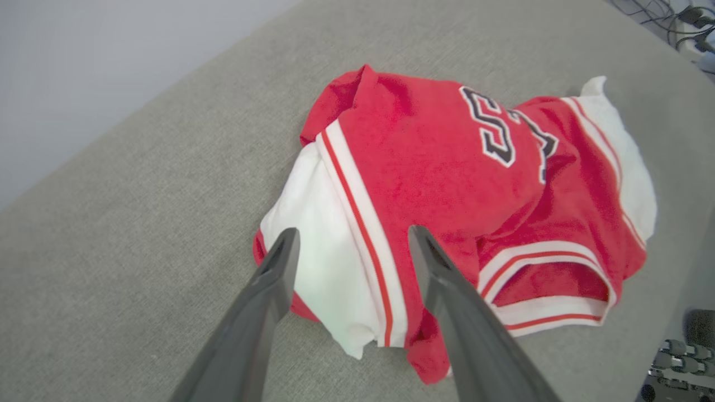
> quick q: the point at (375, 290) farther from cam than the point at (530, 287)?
No
